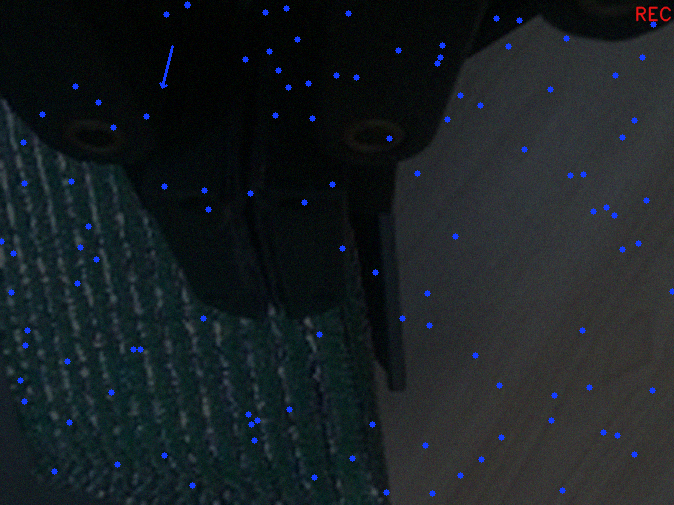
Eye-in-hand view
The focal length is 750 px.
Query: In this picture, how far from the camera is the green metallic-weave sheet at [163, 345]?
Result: It's roughly 13.6 cm from the lens.
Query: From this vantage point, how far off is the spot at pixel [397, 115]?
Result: Looks like 7.1 cm.
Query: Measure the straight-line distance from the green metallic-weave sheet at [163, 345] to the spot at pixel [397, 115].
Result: I get 8.0 cm.
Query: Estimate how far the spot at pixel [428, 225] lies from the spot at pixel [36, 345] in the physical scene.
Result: Around 9.2 cm.
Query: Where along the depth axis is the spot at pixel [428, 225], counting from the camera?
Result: The depth is 18.2 cm.
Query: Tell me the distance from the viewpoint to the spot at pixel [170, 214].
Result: 8.3 cm, roughly.
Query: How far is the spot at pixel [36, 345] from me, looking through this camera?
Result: Roughly 15.6 cm from the viewpoint.
